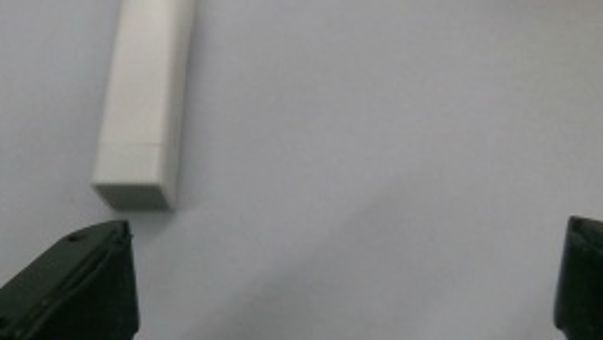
When the surface at 43,317 and the surface at 435,106 are compared by distance to the camera, the closer is the surface at 43,317.
A straight line from the surface at 421,125 to the surface at 320,19 would be 55 mm long.
The actual distance between the surface at 43,317 and the surface at 491,252 is close to 126 mm.
Of the surface at 200,298 and the surface at 270,73, the lower depth value goes to the surface at 200,298.
Along the camera's viewing axis, the surface at 421,125 is 170 mm out.
The depth of the surface at 320,19 exceeds that of the surface at 491,252 by 39 mm.
